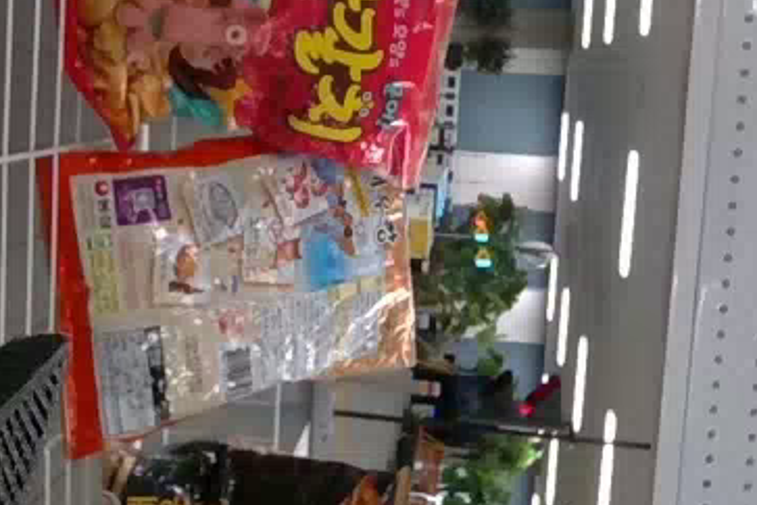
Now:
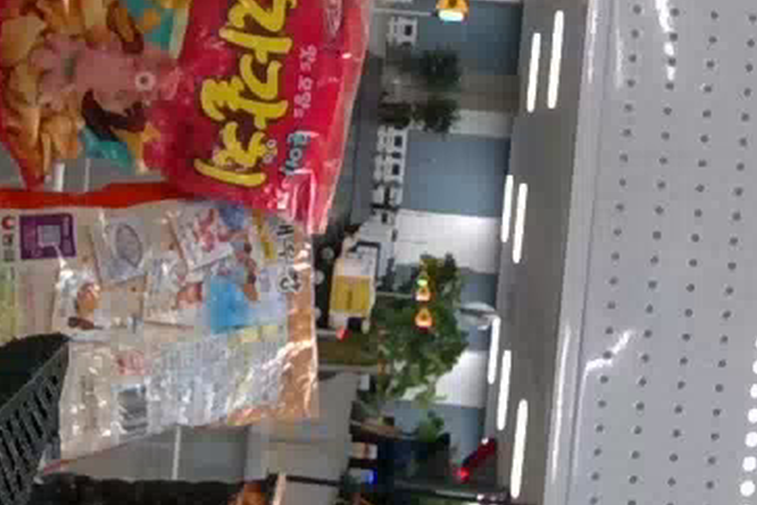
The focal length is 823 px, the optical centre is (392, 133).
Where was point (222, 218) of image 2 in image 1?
[315, 171]
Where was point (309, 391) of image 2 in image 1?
[407, 340]
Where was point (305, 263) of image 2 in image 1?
[399, 213]
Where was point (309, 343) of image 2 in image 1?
[406, 293]
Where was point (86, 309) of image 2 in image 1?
[185, 273]
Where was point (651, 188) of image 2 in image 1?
out of view
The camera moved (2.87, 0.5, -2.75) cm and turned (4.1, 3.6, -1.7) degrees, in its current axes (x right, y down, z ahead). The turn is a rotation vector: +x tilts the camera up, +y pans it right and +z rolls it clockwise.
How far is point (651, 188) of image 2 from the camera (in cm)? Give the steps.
Match in image 1: out of view, so can't triangulate
Depth ≈ 53.3 cm
